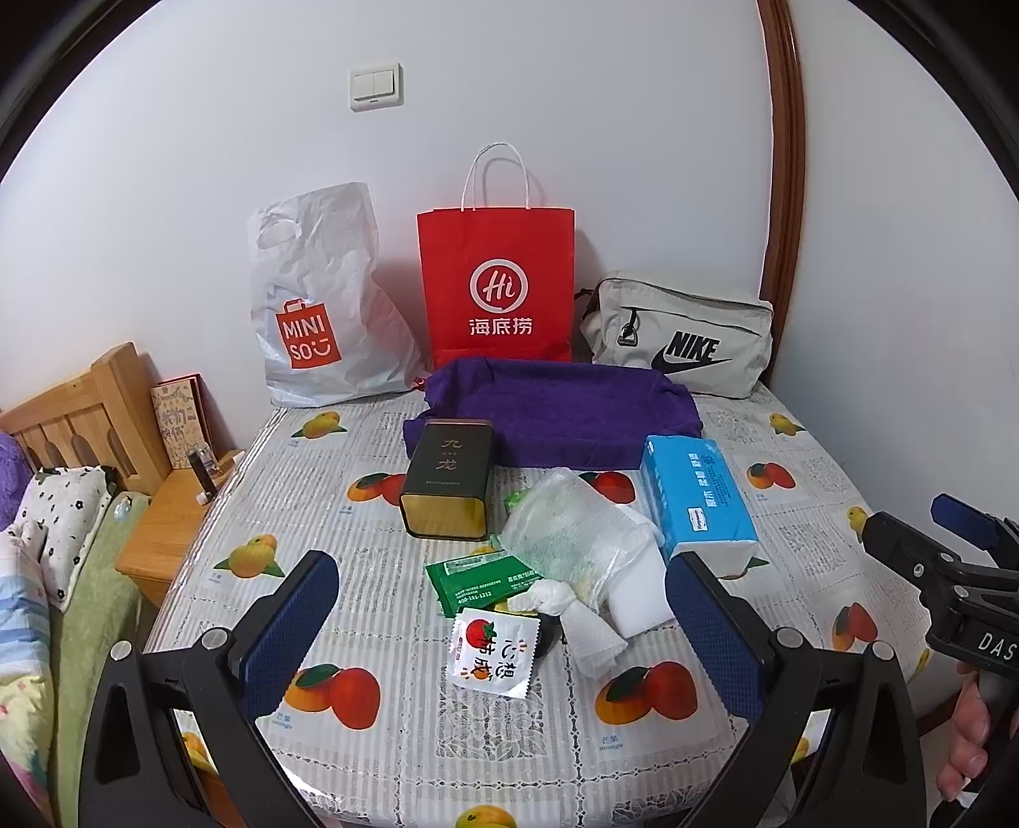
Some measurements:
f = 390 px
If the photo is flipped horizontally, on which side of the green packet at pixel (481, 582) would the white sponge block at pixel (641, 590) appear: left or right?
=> left
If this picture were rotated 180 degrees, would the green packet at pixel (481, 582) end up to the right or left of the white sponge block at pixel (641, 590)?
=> right
